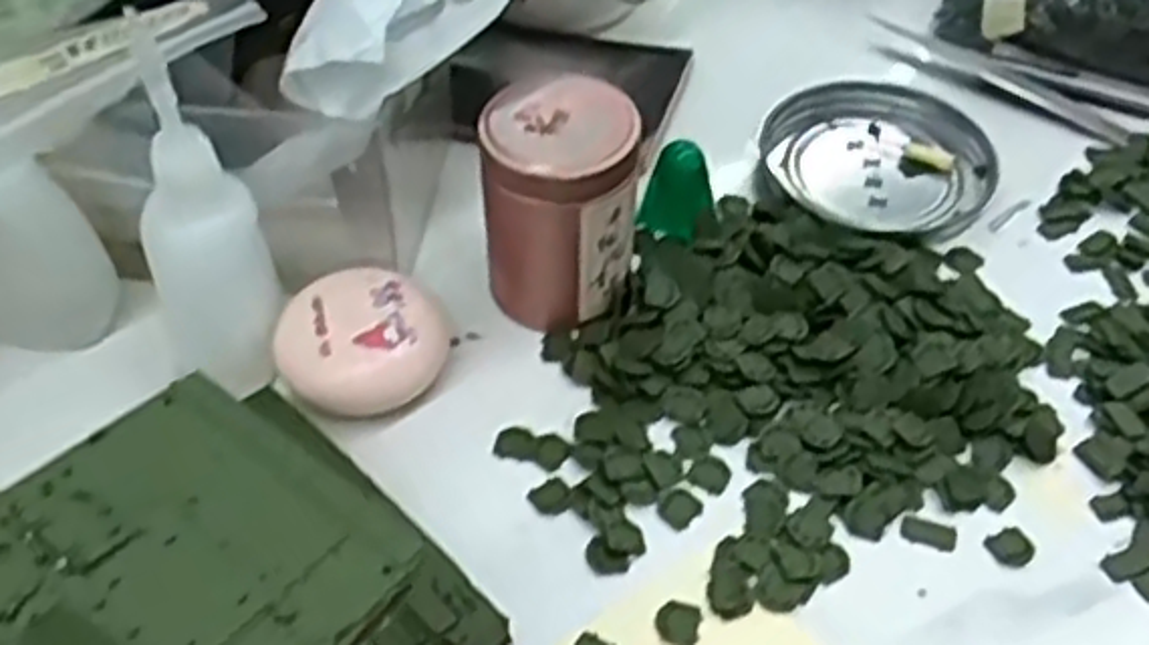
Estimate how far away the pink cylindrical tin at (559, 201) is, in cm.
33.7
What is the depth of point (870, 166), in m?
0.397
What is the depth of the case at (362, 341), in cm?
33.0
